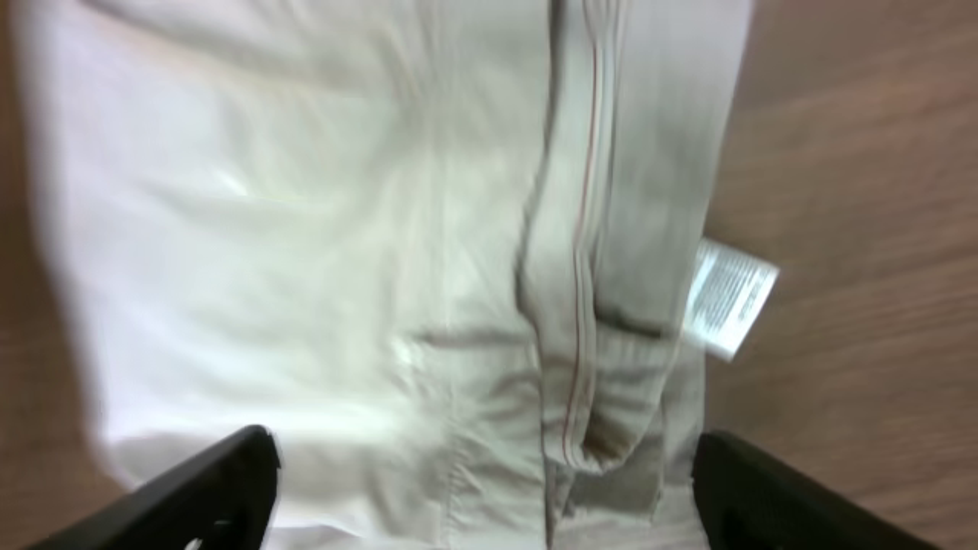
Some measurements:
Query: Please work out how wide the small white label at (x=732, y=297) is. Measure in centimeters. Leave out the unit.
Result: 2.8
Query: Before I go further, how long is the small white label at (x=732, y=297) (centimeters)? Leave out the unit.
Result: 4.1
Query: What's the depth of the small white label at (x=732, y=297) in this frame (centimeters)? Leave out the unit.
Result: 20.2
